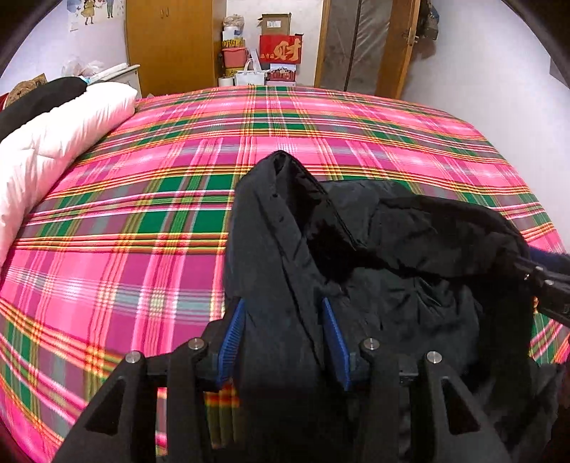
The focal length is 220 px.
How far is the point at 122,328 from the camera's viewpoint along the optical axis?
15.9 cm

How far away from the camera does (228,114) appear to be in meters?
0.46

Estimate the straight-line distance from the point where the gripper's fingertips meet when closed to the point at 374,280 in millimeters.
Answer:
90

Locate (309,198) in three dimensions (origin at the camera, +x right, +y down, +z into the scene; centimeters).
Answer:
(1.9, -3.1, 14.4)

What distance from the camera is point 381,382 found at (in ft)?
0.18

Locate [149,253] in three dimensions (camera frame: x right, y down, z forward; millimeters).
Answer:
(-146, 10, 212)

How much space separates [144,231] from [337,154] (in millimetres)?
320

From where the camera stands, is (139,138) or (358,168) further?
(139,138)

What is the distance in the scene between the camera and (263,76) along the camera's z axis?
60.08 inches

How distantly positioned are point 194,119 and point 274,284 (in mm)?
509

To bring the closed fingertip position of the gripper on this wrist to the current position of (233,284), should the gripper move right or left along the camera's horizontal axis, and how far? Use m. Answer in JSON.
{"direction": "left", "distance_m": 0.025}

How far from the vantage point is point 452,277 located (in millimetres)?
150

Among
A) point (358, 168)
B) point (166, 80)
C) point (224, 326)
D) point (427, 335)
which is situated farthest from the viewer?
point (166, 80)

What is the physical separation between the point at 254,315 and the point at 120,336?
0.16 metres

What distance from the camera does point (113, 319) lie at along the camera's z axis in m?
0.16

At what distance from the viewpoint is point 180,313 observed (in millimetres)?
176

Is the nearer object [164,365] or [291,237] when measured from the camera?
[164,365]

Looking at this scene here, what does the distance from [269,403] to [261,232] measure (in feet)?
0.29

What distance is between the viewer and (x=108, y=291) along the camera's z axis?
17.9 cm

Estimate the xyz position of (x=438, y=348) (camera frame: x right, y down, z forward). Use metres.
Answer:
(0.133, 0.088, 0.135)

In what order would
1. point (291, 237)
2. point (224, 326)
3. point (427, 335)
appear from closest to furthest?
point (224, 326) → point (291, 237) → point (427, 335)

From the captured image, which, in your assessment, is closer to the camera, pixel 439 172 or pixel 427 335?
pixel 427 335

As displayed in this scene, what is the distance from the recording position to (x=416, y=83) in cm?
145.7

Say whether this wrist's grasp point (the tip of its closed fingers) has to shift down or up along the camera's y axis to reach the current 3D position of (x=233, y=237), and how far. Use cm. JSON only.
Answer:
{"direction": "up", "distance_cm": 3.9}

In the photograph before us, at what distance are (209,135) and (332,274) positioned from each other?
369 millimetres

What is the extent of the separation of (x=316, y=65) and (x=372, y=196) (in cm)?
237.4

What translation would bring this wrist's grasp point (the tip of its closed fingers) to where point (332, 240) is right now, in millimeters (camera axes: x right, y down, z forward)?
(38, -37, 29)
